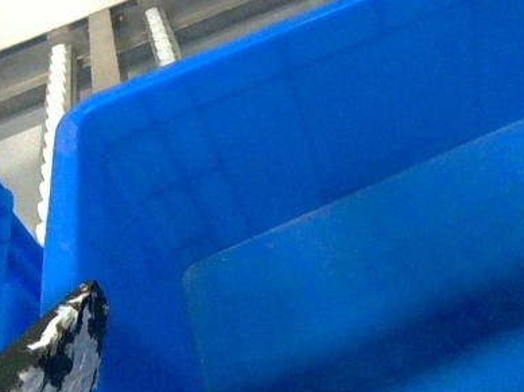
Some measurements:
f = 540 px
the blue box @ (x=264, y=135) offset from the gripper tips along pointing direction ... 267 millimeters
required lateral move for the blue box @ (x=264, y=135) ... left
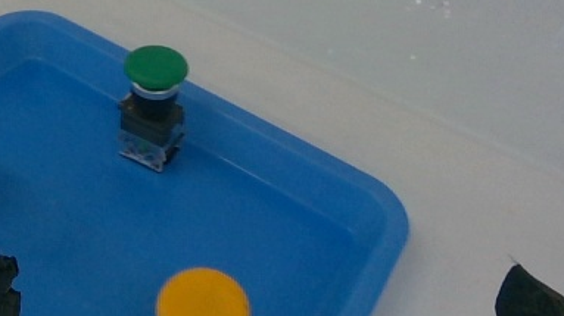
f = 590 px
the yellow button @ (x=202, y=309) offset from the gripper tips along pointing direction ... 99 millimeters
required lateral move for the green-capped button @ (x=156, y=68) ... left
